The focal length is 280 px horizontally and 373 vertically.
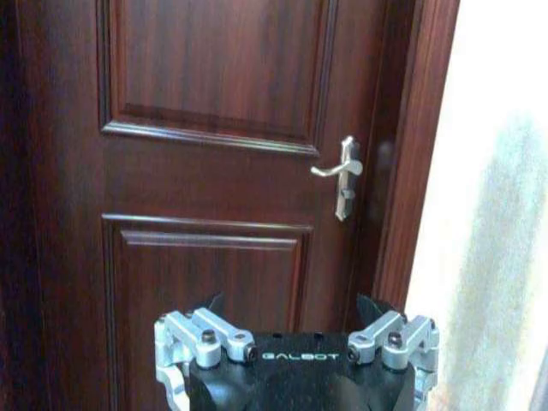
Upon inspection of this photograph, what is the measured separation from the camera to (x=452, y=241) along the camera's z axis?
0.652 meters

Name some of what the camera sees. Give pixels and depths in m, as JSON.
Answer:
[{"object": "door", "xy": [290, 306], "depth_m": 0.708}]

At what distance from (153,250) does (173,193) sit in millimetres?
106

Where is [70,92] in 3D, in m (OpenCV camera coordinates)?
(-0.394, -0.167, 0.518)

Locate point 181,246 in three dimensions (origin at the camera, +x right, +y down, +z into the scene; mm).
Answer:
(-220, 60, 619)

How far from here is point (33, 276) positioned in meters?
0.546

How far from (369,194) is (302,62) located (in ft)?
0.888

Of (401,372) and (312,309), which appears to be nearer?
(401,372)

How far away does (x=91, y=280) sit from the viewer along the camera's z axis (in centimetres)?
59.1

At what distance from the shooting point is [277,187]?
63.8 cm

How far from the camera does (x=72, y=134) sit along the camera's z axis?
0.531 metres

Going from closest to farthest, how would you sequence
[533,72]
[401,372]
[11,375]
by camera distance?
[401,372] → [11,375] → [533,72]

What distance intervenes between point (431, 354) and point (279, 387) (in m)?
0.084

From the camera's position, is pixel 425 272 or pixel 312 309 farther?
pixel 312 309

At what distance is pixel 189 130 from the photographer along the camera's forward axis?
57.7 cm

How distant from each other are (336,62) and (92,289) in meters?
0.648

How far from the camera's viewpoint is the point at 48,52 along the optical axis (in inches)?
19.60

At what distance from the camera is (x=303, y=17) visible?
58.1 cm
